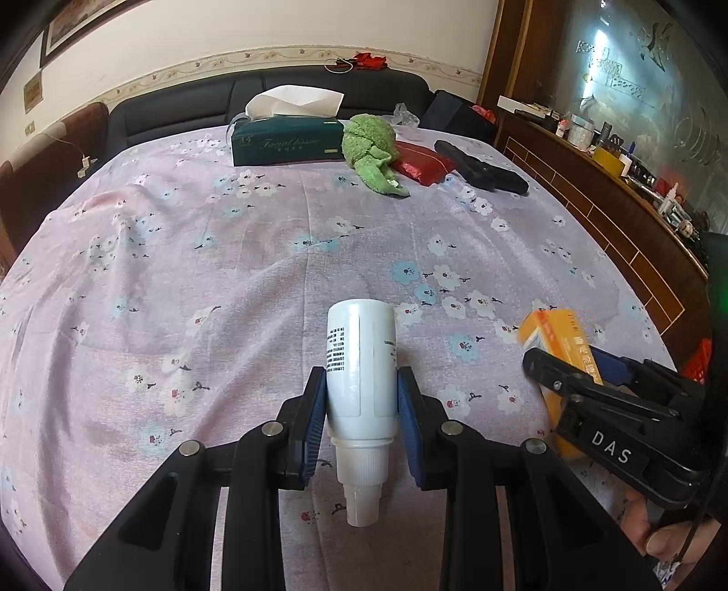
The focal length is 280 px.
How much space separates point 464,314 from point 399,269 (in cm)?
5.9

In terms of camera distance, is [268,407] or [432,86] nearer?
[268,407]

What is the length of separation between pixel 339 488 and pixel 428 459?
64 mm

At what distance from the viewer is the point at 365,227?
0.242m

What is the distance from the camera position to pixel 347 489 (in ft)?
0.319

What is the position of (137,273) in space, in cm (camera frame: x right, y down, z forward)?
(-18.4, -2.4, 17.4)

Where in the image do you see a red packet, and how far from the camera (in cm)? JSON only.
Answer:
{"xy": [422, 164], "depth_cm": 33.0}

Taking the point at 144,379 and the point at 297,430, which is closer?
the point at 297,430

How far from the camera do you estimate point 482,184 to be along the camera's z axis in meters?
0.344

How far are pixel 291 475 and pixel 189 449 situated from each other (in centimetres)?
3.4

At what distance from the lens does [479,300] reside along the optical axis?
0.656 ft

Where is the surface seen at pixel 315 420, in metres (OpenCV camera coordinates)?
(-0.017, 0.041, 0.091)

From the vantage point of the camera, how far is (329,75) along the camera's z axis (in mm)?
1004

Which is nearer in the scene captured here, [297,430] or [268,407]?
[297,430]

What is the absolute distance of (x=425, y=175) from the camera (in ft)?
1.055

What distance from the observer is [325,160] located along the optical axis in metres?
0.328

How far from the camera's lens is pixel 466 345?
0.171 meters

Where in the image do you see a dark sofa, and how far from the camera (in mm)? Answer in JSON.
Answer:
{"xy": [189, 101], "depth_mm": 906}

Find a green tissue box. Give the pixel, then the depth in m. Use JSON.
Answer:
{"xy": [286, 141], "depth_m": 0.297}

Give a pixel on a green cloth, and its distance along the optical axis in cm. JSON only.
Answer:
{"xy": [371, 150], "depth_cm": 29.6}

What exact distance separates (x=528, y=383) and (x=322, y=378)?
0.135 meters

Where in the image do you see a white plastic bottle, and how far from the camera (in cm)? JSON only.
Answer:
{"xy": [359, 363], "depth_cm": 10.5}

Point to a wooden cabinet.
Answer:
(614, 213)
